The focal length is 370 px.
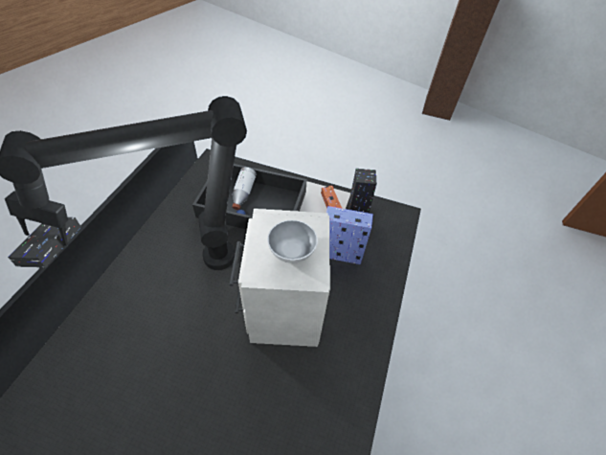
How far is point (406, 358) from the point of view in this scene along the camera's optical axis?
1.882 metres

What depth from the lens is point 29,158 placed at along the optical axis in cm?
85.1

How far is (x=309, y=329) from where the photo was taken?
1065mm

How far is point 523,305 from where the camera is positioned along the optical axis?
2.107m

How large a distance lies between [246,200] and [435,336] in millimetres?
1225

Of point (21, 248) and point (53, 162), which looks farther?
point (21, 248)

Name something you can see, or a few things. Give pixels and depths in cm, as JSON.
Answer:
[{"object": "box", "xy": [363, 190], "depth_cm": 140.0}, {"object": "bowl", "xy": [292, 240], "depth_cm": 98.5}, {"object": "bottle", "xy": [243, 187], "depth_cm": 144.8}]

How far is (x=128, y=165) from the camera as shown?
266.9cm

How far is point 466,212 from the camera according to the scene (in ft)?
8.320

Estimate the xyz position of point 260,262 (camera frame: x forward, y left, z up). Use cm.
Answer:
(94.3, 10.6, -8.9)

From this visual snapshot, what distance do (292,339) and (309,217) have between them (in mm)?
376

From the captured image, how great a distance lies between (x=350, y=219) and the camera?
1.217 metres

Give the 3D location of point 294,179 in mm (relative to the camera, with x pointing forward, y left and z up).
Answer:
(1527, 35, 195)

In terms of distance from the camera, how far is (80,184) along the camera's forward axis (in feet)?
8.298

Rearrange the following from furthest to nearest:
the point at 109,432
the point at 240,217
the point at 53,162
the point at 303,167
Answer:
the point at 303,167, the point at 240,217, the point at 109,432, the point at 53,162

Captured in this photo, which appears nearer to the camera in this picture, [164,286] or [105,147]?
[105,147]

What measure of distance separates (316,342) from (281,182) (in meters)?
0.692

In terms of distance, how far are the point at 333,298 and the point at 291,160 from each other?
66.65 inches
